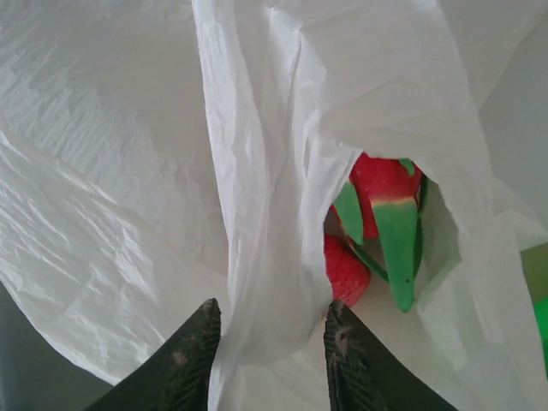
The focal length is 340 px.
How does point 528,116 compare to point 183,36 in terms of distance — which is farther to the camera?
point 183,36

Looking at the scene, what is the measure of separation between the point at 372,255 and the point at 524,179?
0.135 meters

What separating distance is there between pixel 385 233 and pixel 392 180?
0.038 metres

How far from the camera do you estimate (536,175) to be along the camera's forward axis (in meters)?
0.266

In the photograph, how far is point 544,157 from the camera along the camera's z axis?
264mm

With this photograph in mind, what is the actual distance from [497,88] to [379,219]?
16.3 cm

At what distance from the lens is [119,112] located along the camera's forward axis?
1.179 ft

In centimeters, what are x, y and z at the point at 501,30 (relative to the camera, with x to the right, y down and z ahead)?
(19.4, -14.7, 28.3)

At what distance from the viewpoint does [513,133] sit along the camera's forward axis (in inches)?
10.81

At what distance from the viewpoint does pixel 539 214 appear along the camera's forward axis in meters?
0.263

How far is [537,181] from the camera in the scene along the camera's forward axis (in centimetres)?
26.5

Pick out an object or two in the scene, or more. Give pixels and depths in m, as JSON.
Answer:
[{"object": "red-green toy fruit", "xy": [380, 184], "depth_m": 0.238}]

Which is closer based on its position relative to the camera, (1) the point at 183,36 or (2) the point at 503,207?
(2) the point at 503,207

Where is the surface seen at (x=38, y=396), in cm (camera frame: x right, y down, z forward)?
(-28.4, 23.3, 40.6)

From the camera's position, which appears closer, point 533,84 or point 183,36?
point 533,84

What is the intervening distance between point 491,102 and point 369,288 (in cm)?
19.0

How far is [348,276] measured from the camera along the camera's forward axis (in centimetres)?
26.6

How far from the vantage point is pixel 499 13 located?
0.935 feet
